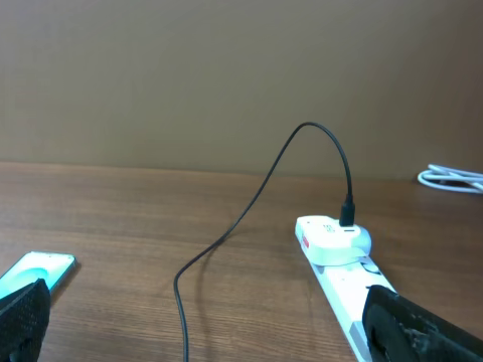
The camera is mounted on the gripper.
Prompt: how far is the hand from the phone at the finger tips
Reply in plain English.
Response: From the end effector fingertips to the phone it is 13.5 in.

Prompt: The white adapter @ (x=336, y=245), left of the hand or right of it? Reply in plain English.
Response: To grasp the white adapter @ (x=336, y=245), the jaws have to slide right.

Prompt: What is the remaining forward travel for the fingers to reach the white adapter @ (x=336, y=245)? Reply in plain English.
Response: Only counting the approach direction, the white adapter @ (x=336, y=245) is forward of the fingertip plane by 8.4 in.

